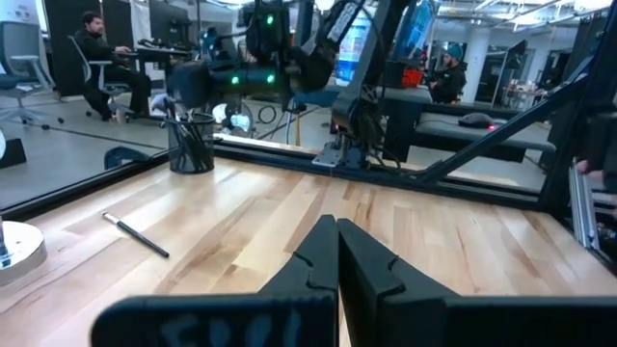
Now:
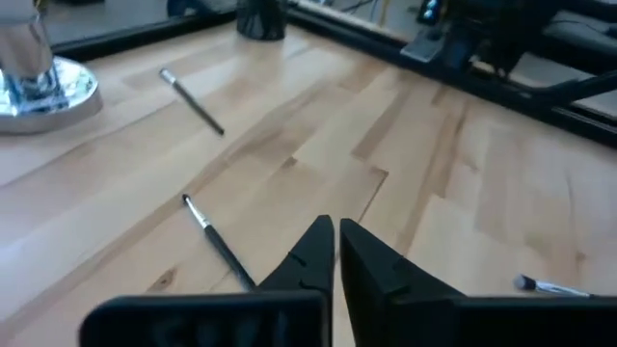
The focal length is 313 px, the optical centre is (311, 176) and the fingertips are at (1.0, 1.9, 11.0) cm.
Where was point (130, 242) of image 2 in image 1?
out of view
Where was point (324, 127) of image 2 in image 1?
[258, 234]
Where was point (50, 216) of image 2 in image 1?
out of view
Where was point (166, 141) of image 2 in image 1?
[114, 274]
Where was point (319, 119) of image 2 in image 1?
[253, 228]
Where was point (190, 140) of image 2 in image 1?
[137, 268]
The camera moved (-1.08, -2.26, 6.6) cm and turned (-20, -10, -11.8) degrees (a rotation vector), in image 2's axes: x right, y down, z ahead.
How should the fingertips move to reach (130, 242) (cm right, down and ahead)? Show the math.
Match in image 1: out of view, so can't triangulate
Estimated depth ≈ 21.6 cm
Right of the camera = (x - centre x) · depth / focal length = (130 - 311) · 21.6 / 313 = -12.5 cm
Down from the camera = (y - centre y) · depth / focal length = (242 - 176) · 21.6 / 313 = 4.6 cm
Offset = (right, down, depth) - fingertips = (-12.5, 4.6, 21.6) - (1.0, 1.9, 11.0) = (-13.5, 2.7, 10.6) cm
Between the fingers? no
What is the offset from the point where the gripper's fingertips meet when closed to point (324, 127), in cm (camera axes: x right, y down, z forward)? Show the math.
Match in image 1: (258, 234)
Lens distortion: small
With the camera's turn undone = (258, 234) rotated by (20, 10, 11.8) degrees = (314, 118)
Shift in x = 314 - 324 = -10 px
Pixels from centre = 314 - 311 = 3 px
Depth = (focal length · move right - pixels from centre · move ahead) / shift = (313 · (-1.08) - 3 · 6.6) / (-10) = (-338.04 - 19.8) / (-10) = -357.84 / (-10) = 35.8 cm
Right of the camera = (x - centre x) · depth / focal length = (324 - 311) · 35.8 / 313 = 1.5 cm
Down from the camera = (y - centre y) · depth / focal length = (127 - 176) · 35.8 / 313 = -5.6 cm
Offset = (right, down, depth) - fingertips = (1.5, -5.6, 35.8) - (1.0, 1.9, 11.0) = (0.5, -7.5, 24.8) cm
Between the fingers? no
